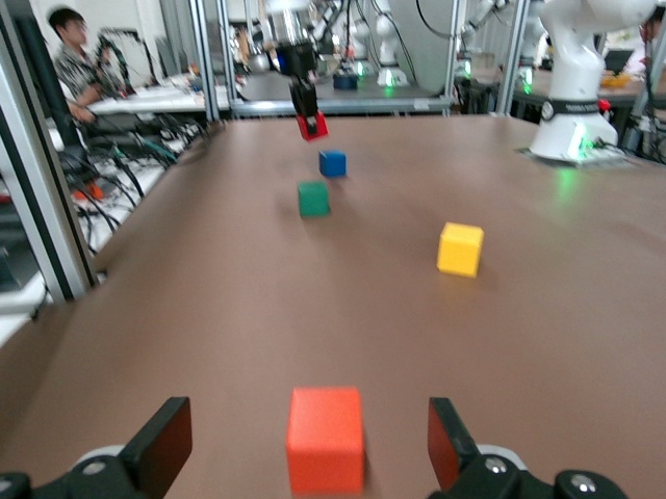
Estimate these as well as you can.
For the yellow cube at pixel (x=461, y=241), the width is 5.1 cm.
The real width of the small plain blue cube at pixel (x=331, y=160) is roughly 5.9 cm.
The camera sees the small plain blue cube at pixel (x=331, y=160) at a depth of 90.4 cm.
